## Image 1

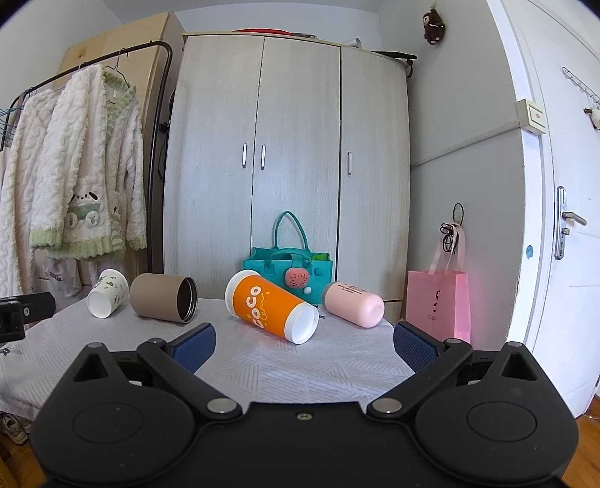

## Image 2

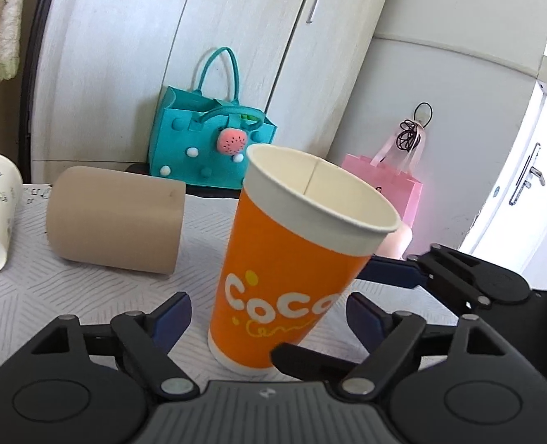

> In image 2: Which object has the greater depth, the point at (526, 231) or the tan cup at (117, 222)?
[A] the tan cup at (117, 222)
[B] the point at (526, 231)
B
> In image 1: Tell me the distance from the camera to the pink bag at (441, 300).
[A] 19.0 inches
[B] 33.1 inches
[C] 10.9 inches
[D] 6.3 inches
B
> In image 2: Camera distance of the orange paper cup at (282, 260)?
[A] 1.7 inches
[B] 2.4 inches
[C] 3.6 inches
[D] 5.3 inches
D
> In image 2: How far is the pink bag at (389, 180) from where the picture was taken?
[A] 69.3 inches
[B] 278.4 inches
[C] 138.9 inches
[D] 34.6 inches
D
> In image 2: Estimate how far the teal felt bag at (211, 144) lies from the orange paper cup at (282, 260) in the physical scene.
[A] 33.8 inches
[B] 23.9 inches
B
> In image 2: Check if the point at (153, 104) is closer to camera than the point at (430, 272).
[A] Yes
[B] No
B
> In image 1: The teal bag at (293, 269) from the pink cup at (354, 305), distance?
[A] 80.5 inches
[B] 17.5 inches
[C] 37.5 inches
B
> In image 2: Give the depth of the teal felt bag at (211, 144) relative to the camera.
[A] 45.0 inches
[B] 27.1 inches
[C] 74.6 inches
B
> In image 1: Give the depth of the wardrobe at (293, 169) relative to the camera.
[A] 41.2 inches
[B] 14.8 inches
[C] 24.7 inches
A
